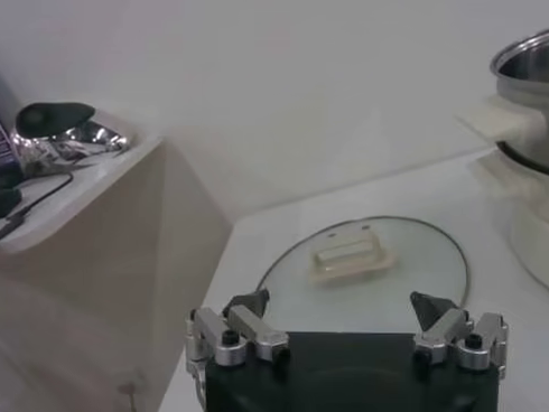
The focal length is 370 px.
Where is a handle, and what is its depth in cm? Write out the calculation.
Location: (501, 120)
Endpoints: (461, 122), (541, 114)
Span in the image = √((541 - 461)² + (122 - 114)²) = 80 px
Physical span ≈ 6.6 cm
Distance from the camera = focal length · physical span / span in the image = 370 · 6.6 / 80 = 30.5 cm
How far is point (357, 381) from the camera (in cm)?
13.4
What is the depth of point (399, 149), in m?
0.691
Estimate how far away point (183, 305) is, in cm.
88.3
